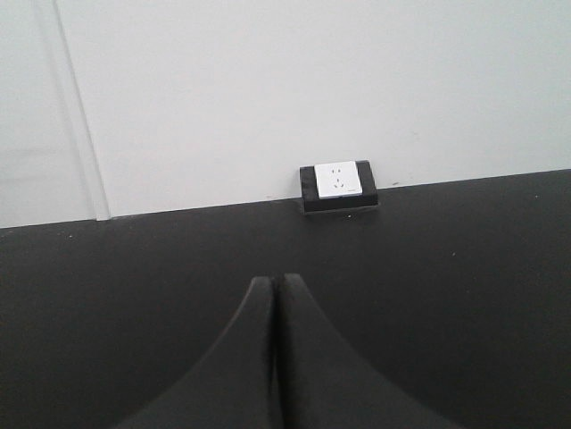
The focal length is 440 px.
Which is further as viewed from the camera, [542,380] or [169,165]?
[169,165]

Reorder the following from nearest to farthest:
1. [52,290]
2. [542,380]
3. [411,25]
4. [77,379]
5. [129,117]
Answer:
[542,380]
[77,379]
[52,290]
[411,25]
[129,117]

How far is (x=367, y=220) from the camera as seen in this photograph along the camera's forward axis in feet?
2.592

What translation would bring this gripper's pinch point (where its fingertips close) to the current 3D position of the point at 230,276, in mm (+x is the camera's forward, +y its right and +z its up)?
(536, -68, -94)

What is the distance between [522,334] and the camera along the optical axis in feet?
1.554

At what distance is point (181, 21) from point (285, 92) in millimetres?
233

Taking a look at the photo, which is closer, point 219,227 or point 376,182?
point 219,227

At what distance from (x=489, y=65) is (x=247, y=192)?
53.8 cm

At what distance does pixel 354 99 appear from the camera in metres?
0.869

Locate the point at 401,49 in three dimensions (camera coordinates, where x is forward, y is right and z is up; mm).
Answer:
(834, 239, 275)

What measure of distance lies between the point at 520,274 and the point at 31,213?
0.924m

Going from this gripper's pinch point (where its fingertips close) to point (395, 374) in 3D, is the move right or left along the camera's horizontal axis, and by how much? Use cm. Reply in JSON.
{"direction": "right", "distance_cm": 12.0}

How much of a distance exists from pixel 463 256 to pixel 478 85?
1.292 ft

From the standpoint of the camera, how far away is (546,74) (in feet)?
2.800

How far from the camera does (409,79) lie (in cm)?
85.4

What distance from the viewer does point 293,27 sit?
819 millimetres

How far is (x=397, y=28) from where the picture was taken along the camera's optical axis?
32.29 inches

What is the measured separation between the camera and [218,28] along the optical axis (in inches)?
32.25

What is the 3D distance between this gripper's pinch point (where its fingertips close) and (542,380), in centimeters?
41.2

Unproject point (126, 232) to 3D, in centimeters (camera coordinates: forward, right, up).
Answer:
(85.0, -29.1, -7.5)

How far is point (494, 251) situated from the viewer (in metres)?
0.643

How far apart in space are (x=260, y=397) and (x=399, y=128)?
34.59 inches

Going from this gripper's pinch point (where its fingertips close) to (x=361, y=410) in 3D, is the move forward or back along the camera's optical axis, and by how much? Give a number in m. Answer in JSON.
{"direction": "back", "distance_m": 0.060}

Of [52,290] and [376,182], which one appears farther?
[376,182]

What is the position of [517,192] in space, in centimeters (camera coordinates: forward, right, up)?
(83.4, 45.9, 0.3)

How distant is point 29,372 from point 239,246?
1.143 ft

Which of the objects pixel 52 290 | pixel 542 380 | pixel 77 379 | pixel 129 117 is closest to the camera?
pixel 542 380
